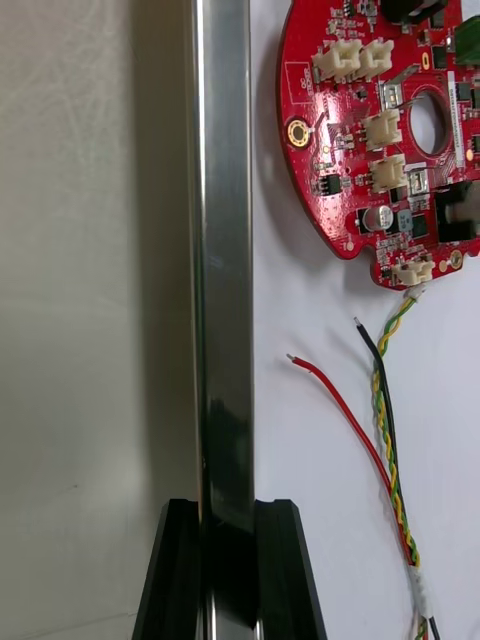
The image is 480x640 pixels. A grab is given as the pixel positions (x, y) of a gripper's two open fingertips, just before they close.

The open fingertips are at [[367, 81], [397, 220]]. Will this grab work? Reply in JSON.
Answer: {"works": true}

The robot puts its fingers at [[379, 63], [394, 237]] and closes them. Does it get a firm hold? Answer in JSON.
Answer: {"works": true}

